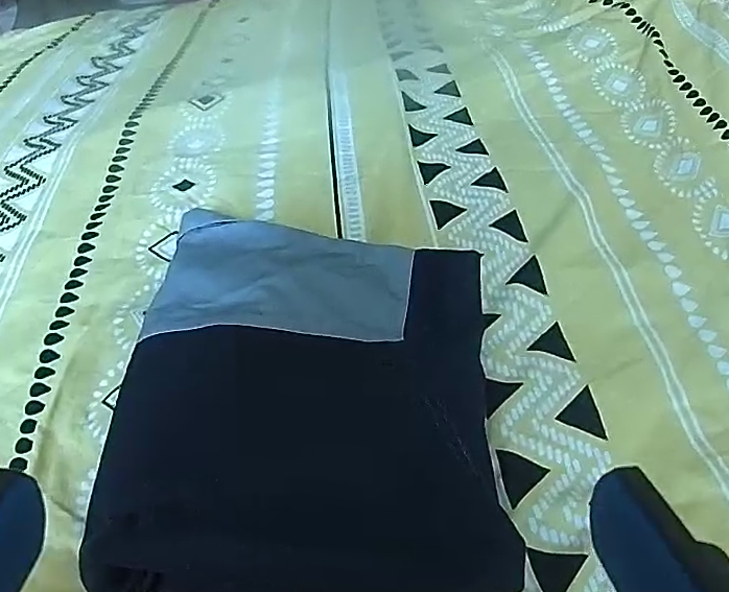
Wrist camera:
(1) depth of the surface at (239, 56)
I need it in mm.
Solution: approx. 902 millimeters
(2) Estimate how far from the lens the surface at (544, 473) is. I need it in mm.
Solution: approx. 381 millimeters
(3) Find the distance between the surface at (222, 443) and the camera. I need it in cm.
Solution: approx. 36.3 centimeters
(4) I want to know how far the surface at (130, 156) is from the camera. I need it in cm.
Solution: approx. 68.1 centimeters
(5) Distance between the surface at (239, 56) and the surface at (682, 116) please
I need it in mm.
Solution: approx. 623 millimeters
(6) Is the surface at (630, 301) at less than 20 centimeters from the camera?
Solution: no
